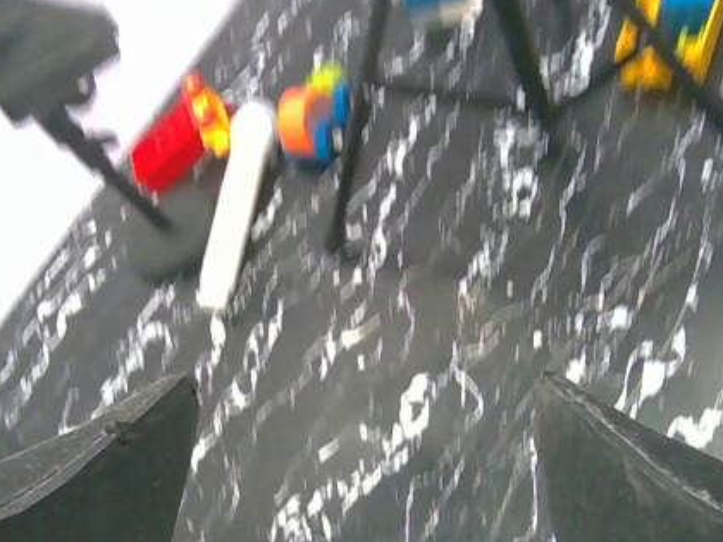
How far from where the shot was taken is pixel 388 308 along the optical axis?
54.0 centimetres

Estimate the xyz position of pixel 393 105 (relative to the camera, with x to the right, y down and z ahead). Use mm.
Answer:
(32, -162, 673)

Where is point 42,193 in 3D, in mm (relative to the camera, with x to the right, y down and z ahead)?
(-394, -95, 838)

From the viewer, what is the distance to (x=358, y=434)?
1.609ft

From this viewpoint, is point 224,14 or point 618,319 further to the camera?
point 224,14

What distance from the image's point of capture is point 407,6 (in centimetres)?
70.5

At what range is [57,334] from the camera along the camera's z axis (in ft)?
2.36

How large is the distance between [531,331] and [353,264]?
17.4cm

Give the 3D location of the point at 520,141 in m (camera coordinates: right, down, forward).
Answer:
(0.135, -0.109, 0.574)

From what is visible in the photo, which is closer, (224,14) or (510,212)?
(510,212)

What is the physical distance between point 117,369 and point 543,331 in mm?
405

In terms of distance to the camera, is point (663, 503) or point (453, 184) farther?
point (453, 184)

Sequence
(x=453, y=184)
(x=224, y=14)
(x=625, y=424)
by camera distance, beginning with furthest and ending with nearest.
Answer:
(x=224, y=14) → (x=453, y=184) → (x=625, y=424)

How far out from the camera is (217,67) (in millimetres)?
870

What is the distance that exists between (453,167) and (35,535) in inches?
21.33

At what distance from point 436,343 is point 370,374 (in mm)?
56

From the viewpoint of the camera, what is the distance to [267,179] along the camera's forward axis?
2.293 feet

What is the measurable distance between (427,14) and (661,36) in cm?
36.2

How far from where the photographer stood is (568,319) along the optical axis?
0.47 m

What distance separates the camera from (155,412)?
121 millimetres

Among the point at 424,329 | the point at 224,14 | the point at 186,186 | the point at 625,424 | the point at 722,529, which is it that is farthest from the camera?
the point at 224,14

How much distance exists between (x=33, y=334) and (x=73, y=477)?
725 millimetres

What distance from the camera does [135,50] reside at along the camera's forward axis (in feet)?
2.94
